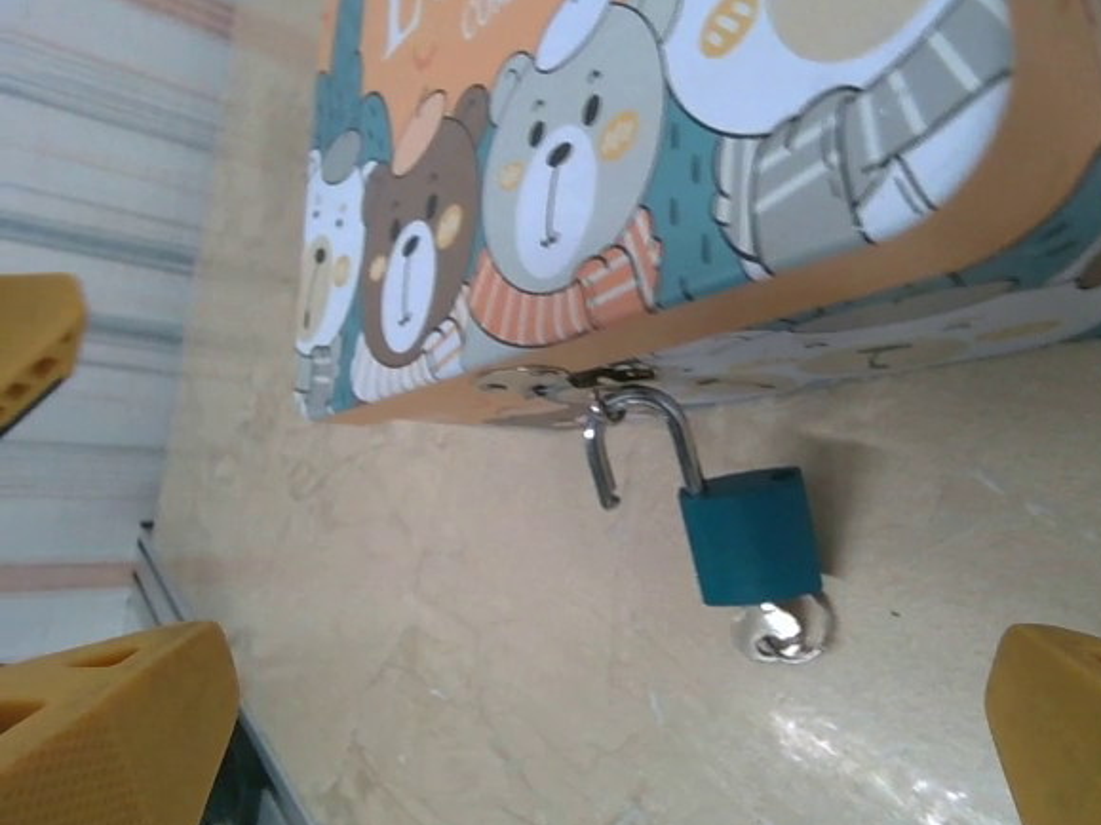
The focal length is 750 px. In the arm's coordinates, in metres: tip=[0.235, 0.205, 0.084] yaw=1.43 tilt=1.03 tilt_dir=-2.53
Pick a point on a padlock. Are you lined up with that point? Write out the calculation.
Padlock: at (750, 527)
Going straight down, the gripper lands at: (898, 633)
Offset right in the image ≈ -0.018 m
Offset up in the image ≈ 0.020 m
Image right, in the arm's axes = (cos(yaw), sin(yaw)) = (cos(1.43), sin(1.43)) = (0.140, 0.990)
Image up, in the arm's axes = (-sin(yaw), cos(yaw)) = (-0.990, 0.140)
Move = offset right · image right + offset up · image up = -0.018 · (0.140, 0.990) + 0.020 · (-0.990, 0.140) = (-0.022, -0.015) m
Goal = tip + move = (0.235, 0.205) + (-0.022, -0.015) = (0.213, 0.190) m
Distance to move = √((-0.022)² + (-0.015)²) = 0.027 m
Lined up (within 0.02 m)? 0.027 ≥ 0.02, so no
